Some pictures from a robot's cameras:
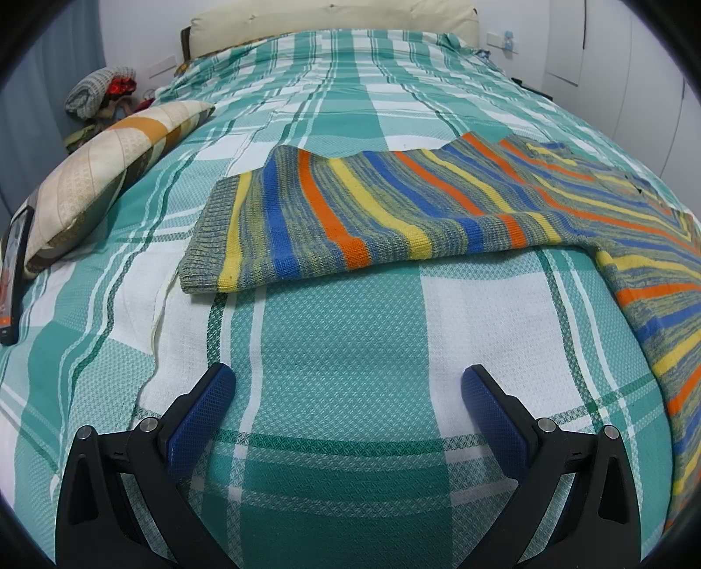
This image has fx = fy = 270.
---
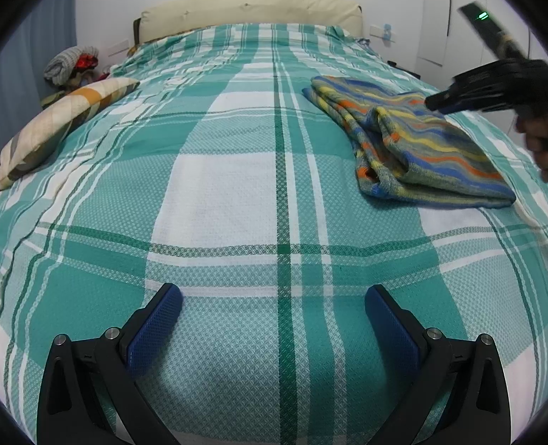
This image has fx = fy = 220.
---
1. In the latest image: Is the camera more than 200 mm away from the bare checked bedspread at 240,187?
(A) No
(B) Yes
(A)
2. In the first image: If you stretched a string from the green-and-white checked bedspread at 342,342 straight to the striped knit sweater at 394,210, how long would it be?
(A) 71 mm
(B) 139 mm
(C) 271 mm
(A)
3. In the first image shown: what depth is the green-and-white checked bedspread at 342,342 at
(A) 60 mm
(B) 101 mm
(B)
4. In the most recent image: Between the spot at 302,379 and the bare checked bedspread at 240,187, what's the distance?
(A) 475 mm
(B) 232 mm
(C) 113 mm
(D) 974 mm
(C)
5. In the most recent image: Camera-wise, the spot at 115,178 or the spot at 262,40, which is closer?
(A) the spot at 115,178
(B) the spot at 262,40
(A)
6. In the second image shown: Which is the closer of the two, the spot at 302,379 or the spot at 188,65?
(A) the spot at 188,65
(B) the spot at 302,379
(B)
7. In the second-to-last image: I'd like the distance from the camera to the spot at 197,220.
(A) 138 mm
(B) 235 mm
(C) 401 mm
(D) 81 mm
(A)
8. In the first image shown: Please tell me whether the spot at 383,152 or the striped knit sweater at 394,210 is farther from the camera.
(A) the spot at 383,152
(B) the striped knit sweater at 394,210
(A)
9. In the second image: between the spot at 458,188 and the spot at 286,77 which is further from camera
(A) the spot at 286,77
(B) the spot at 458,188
(A)
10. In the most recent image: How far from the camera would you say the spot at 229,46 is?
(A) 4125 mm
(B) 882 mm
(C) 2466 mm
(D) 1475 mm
(B)
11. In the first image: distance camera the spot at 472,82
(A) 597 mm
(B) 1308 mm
(A)
